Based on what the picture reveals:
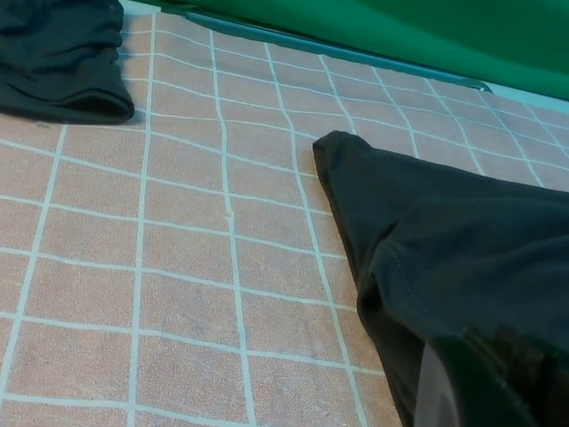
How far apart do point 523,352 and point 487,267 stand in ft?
0.844

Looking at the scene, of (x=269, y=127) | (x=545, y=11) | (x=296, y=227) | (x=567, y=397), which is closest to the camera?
(x=567, y=397)

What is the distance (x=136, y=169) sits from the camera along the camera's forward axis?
389 millimetres

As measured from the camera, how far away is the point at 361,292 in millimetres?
338

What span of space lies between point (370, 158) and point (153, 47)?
0.618ft

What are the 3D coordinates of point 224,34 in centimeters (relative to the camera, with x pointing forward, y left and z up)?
(58.3, 4.8, 14.5)

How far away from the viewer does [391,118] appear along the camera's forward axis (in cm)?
54.4

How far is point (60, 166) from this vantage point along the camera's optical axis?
1.208ft

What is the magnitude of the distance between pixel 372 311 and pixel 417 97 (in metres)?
0.298

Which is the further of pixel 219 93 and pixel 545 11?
pixel 545 11

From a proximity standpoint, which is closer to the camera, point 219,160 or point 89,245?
point 89,245

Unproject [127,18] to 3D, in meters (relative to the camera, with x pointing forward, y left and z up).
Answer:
(0.555, 0.123, 0.153)

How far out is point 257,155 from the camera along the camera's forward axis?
442 millimetres

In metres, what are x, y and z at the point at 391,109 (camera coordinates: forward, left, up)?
(0.558, -0.081, 0.078)

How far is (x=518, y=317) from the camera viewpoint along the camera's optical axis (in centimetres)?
34.3

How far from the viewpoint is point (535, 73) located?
683mm

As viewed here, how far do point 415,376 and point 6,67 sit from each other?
29.2 centimetres

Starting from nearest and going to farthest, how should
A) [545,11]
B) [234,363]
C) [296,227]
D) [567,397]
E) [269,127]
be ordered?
[567,397] → [234,363] → [296,227] → [269,127] → [545,11]

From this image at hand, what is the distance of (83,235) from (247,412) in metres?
0.116

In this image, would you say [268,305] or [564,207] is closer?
[268,305]

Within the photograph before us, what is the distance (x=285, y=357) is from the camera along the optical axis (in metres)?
0.310

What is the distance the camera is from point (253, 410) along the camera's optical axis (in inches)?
11.10

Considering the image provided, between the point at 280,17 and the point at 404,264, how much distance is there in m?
0.337
